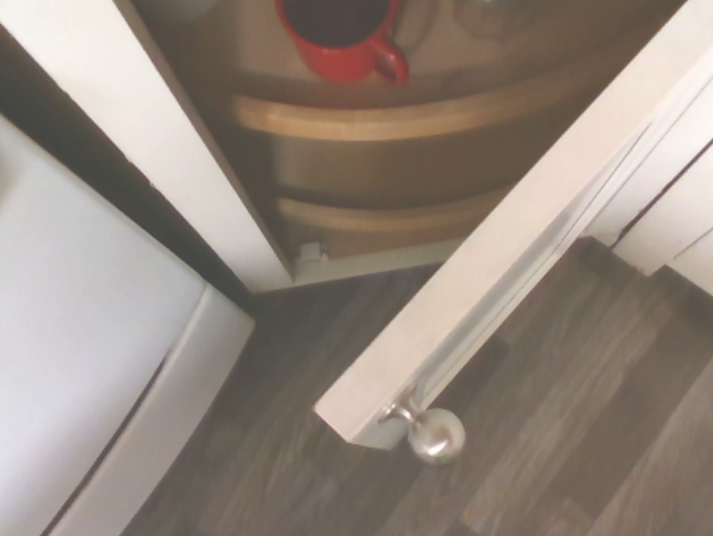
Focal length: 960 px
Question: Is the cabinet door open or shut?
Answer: The cabinet door is open.

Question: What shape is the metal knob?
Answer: The metal knob is round, like a ball.

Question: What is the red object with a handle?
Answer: It is a mug.

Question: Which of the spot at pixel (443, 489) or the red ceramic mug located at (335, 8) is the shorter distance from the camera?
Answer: the red ceramic mug located at (335, 8)

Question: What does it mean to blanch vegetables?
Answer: Boil briefly, then cool in ice water

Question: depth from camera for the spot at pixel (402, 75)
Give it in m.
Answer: approximately 0.795 metres

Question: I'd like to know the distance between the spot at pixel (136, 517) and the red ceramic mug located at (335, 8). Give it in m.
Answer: approximately 0.662 metres

